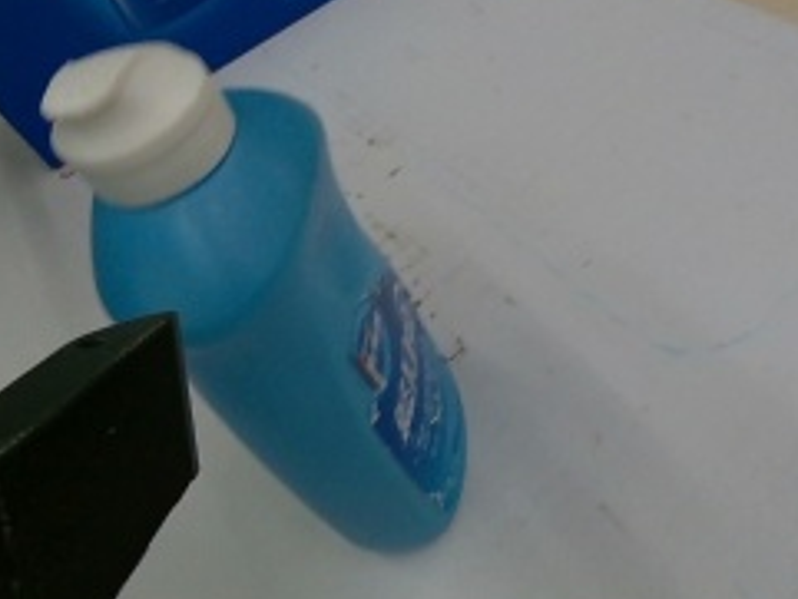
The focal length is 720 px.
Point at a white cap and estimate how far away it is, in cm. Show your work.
Location: (137, 110)
Opposite edges: (54, 151), (221, 95)
Size in pixels = √((221 - 54)² + (151 - 95)²) = 176 px
Physical size ≈ 3.3 cm
Distance from the camera = focal length × physical size / size in pixels = 720 × 3.3 / 176 = 13.5 cm
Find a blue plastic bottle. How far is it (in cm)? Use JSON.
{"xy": [230, 243], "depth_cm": 15.3}
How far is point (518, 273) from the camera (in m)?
0.34
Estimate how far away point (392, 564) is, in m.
0.27
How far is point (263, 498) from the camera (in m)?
0.29
